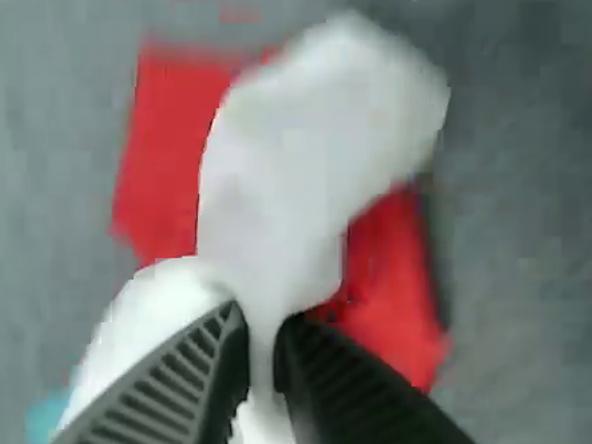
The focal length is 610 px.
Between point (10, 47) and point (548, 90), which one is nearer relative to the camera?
point (548, 90)

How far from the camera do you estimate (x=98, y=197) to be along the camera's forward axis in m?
0.361

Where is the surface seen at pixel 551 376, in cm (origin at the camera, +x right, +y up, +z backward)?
(11.2, -6.7, -26.9)

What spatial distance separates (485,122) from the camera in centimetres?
27.7

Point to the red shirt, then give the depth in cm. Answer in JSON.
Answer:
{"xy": [165, 162], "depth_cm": 33.7}

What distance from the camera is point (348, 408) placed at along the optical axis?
99 millimetres

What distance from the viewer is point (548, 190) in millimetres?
271

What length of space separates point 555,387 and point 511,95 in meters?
0.130

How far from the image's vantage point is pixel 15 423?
381mm

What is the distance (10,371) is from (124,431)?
13.20 inches

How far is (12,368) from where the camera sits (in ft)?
1.251

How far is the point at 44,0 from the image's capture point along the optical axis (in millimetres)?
375

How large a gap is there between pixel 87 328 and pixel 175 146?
0.122 metres

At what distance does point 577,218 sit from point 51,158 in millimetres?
295

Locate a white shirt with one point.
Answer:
(313, 167)

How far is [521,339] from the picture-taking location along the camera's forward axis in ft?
0.894

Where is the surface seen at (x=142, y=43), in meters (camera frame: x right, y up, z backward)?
(-0.089, 0.103, -0.351)

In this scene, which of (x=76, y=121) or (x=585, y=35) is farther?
(x=76, y=121)
